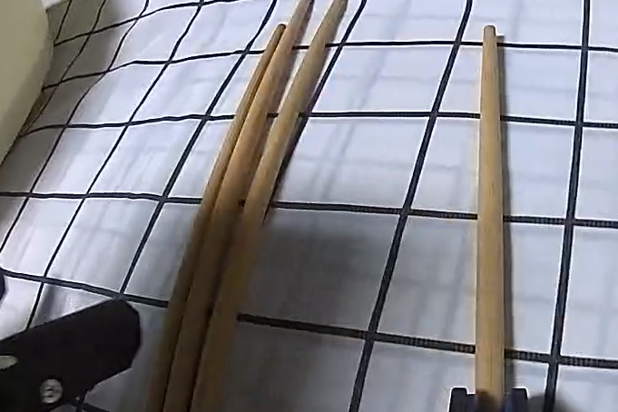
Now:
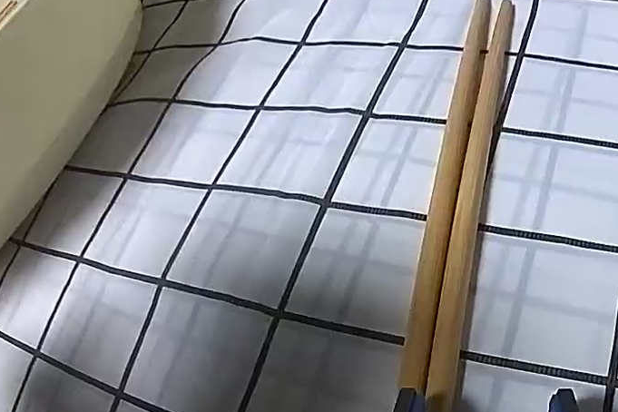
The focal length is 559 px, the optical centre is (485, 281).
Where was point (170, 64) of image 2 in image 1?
[69, 94]
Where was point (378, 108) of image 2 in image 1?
[216, 111]
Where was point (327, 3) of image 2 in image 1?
[193, 22]
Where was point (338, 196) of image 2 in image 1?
[174, 192]
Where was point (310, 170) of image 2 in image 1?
[155, 172]
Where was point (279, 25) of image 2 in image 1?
[154, 48]
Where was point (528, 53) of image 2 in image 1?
[348, 42]
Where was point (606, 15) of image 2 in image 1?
out of view
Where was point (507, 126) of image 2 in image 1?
[315, 111]
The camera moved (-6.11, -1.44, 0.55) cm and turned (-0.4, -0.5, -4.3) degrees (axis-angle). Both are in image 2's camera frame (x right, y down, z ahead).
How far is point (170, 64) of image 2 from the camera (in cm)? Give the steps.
Match in image 1: (69, 94)
Lens distortion: too large to triangulate
Estimated depth: about 21.6 cm
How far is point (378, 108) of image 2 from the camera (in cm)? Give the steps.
Match in image 1: (216, 111)
Lens distortion: too large to triangulate
Estimated depth: about 18.8 cm
